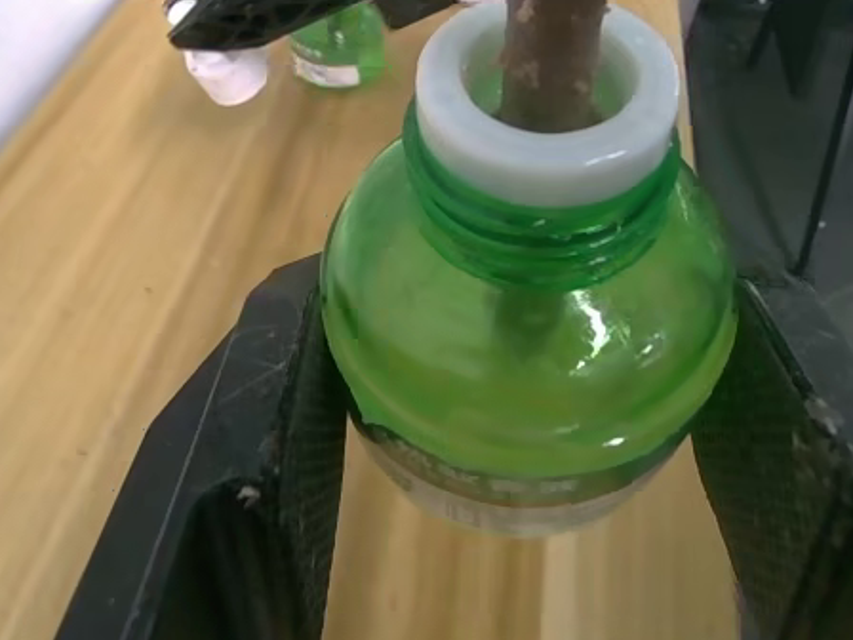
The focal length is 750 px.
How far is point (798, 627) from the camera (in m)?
0.067
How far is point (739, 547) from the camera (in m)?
0.075
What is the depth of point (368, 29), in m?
0.322
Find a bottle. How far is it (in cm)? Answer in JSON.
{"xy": [528, 288], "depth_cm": 6.3}
